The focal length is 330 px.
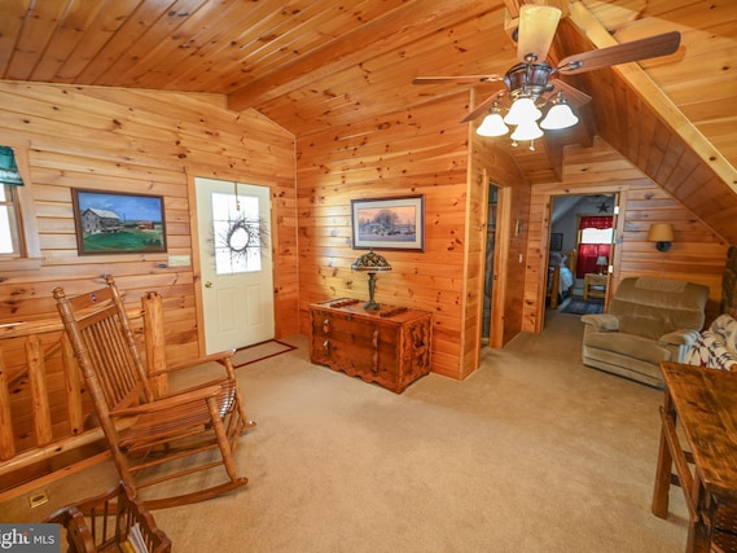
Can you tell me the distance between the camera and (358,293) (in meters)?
3.81

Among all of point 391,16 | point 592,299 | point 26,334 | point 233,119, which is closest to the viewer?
point 26,334

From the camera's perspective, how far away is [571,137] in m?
3.68

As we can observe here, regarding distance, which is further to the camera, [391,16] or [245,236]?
[245,236]

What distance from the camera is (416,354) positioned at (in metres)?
3.00

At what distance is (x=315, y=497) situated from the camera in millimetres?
1741

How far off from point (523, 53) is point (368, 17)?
124 cm

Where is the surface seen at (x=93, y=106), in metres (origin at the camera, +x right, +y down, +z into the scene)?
(-2.32, -1.44, 2.91)

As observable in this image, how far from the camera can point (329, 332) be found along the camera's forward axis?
10.8 ft

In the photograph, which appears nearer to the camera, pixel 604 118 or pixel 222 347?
pixel 604 118

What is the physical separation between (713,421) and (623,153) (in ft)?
11.6

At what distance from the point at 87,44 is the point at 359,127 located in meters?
2.20

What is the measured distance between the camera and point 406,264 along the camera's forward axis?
3359mm

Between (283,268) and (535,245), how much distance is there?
349cm

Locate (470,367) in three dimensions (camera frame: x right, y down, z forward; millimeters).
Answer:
(1037, 911, 3229)

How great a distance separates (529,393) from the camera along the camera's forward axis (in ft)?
9.22

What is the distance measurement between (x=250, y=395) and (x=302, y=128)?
310cm

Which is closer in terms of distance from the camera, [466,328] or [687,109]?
[687,109]

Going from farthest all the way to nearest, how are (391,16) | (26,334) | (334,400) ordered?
(334,400)
(391,16)
(26,334)

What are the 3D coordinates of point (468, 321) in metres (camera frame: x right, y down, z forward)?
(0.96, 0.43, 3.08)

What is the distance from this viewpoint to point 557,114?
1631 millimetres

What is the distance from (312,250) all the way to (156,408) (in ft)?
9.44

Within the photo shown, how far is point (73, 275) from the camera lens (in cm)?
289
